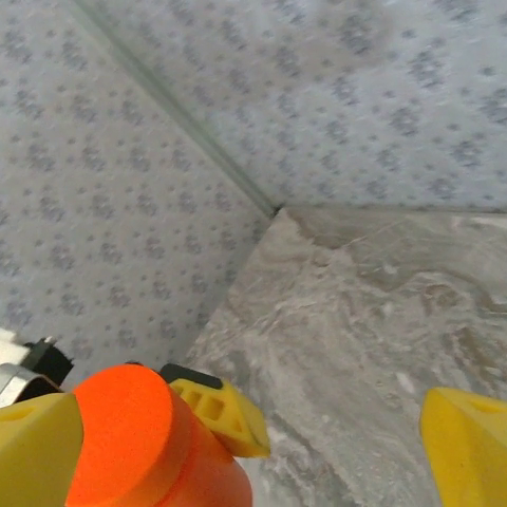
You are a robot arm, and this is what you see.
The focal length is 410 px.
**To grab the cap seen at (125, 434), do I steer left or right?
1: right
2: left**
2: left

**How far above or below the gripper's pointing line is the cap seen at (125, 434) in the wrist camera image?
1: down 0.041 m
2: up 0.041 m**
1: down 0.041 m

